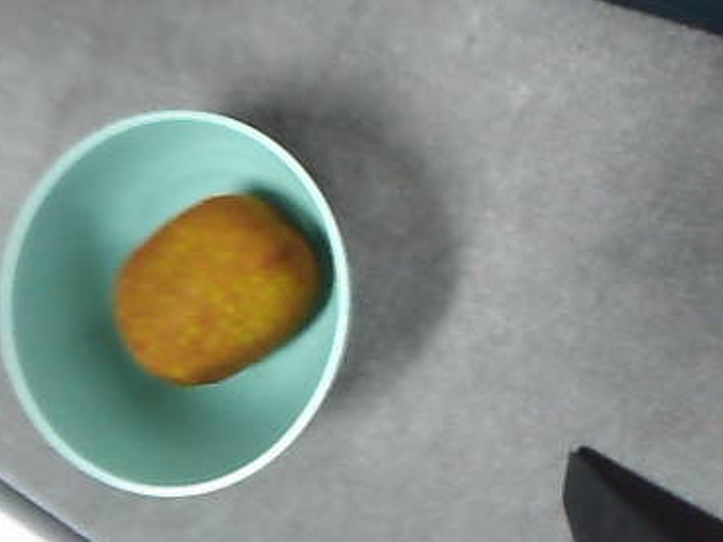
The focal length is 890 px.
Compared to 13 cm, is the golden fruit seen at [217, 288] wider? No.
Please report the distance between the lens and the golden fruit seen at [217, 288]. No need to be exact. About 28 cm.
